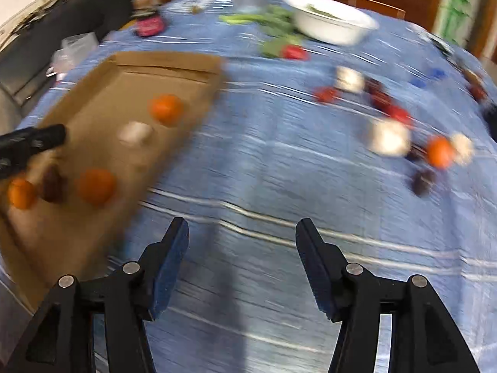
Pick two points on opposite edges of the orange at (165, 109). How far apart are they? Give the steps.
Actual size: about 3.1 cm
Endpoints: (158, 121), (174, 95)
Size in the image = sqrt((174 - 158)^2 + (121 - 95)^2) = 31 px
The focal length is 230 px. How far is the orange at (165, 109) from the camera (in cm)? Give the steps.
Distance = focal length * actual size / size in the image = 230 * 3.1 / 31 = 23.0 cm
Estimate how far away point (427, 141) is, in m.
0.20
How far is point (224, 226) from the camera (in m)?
0.17
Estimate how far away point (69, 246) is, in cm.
15.9
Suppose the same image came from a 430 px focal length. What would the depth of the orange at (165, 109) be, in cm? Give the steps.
Distance = focal length * actual size / size in the image = 430 * 3.1 / 31 = 43.0 cm
